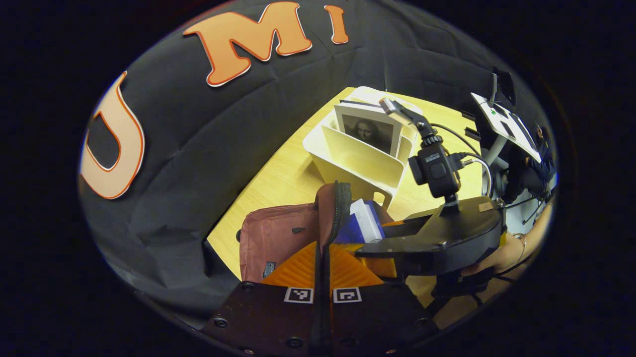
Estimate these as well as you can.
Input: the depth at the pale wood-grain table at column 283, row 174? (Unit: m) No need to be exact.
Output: Maybe 0.57 m.
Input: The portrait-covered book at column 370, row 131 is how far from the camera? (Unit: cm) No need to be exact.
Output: 34 cm.
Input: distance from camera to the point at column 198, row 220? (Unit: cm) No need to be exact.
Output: About 42 cm from the camera.
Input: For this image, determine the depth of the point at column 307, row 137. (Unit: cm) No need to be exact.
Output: Estimated at 36 cm.
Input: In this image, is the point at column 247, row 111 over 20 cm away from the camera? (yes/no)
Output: Yes.
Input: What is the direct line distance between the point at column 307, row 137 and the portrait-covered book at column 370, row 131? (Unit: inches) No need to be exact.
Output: roughly 6 in
